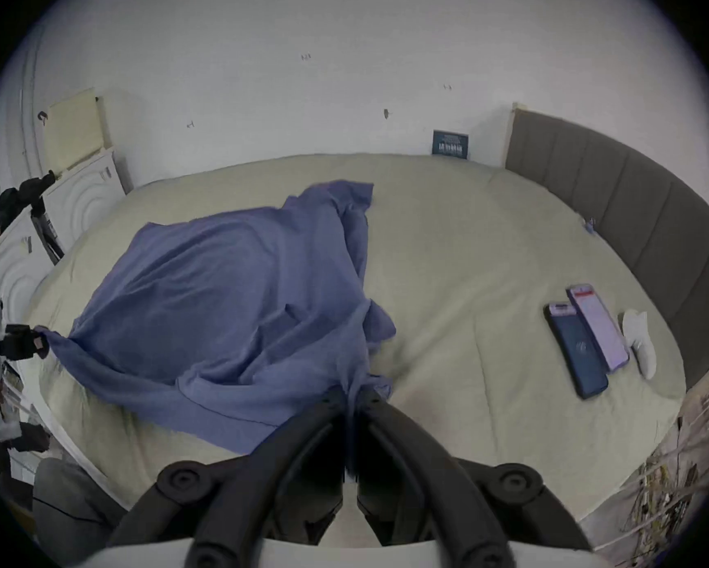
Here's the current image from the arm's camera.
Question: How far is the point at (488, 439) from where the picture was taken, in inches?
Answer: Looks like 6.4 inches.

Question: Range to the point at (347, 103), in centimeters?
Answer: 80.5 centimeters or so.

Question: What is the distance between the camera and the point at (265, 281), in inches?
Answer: About 10.8 inches.

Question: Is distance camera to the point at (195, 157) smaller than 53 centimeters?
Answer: No.

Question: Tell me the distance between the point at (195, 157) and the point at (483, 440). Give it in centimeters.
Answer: approx 147.1 centimeters

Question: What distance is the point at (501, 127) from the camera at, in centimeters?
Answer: Somewhere near 80.1 centimeters.

